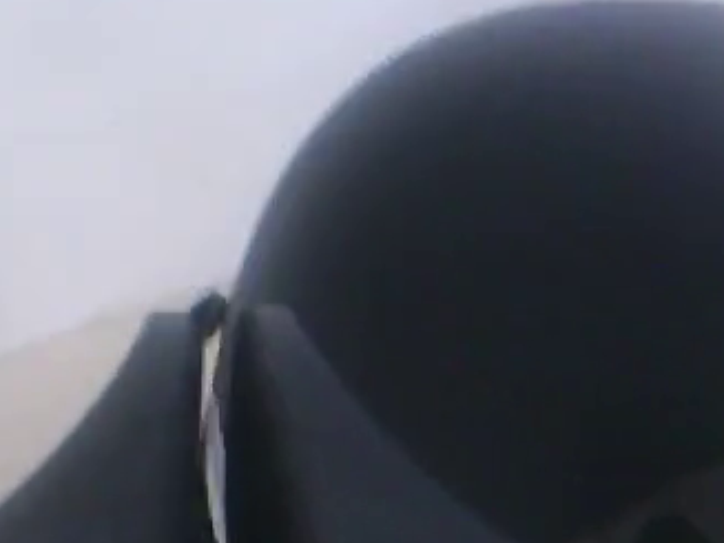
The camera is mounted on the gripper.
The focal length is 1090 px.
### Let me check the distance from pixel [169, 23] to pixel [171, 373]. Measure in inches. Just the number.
22.4

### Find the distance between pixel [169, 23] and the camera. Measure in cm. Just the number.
63.6

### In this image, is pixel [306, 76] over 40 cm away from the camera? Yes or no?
Yes.

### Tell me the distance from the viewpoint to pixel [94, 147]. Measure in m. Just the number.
0.659

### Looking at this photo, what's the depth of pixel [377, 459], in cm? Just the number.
8.7

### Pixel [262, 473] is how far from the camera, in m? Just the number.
0.091

